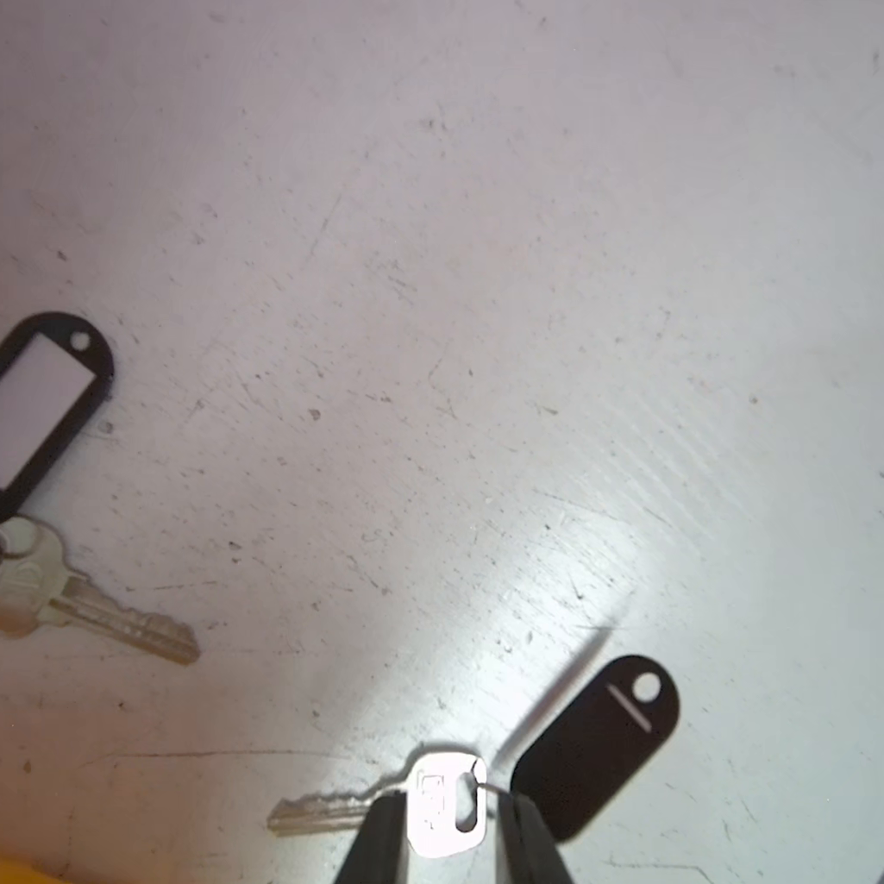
**When the black tag is moved to the silver key, does it go right or left in the photo?**
left

**fingertips past the black tag after moving the gripper 0.1 m forward? Reply YES or NO.**
YES

